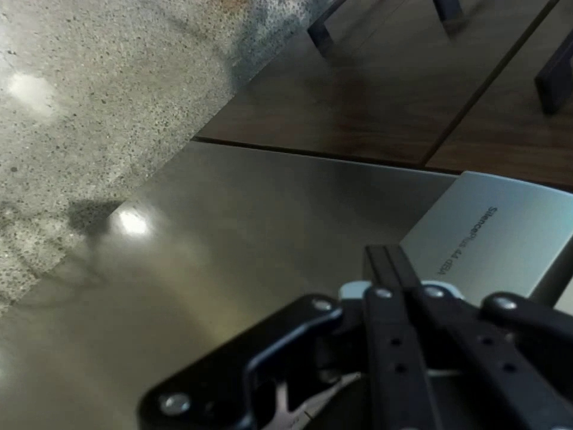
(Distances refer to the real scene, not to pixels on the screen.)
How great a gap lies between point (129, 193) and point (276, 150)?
0.436 meters

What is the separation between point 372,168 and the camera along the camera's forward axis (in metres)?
0.407

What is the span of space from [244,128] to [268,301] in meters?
0.415

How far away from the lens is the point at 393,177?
380mm

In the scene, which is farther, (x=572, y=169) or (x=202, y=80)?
(x=202, y=80)

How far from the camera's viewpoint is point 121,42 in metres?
0.838

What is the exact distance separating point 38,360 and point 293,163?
0.411 meters

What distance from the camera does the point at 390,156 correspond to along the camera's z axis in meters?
0.415

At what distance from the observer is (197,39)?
907 millimetres

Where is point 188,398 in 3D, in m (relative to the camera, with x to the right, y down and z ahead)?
(-0.019, 0.036, 0.087)

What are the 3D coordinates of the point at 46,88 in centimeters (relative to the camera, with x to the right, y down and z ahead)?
(-42.1, -22.3, 79.2)

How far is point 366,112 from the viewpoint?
0.503 metres

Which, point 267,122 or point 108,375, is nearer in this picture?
point 108,375

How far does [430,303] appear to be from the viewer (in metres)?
0.120

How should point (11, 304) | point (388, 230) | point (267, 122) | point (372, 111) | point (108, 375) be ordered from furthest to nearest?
point (11, 304)
point (267, 122)
point (372, 111)
point (108, 375)
point (388, 230)

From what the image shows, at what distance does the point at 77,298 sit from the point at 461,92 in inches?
22.36

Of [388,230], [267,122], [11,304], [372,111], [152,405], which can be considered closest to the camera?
[152,405]

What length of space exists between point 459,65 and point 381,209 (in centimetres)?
21.3

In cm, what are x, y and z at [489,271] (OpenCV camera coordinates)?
(12.0, 3.3, 25.3)

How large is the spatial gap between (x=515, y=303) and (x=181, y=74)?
2.919ft

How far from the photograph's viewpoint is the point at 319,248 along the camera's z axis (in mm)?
374

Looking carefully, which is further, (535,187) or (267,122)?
(267,122)

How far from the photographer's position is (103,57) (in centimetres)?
82.8
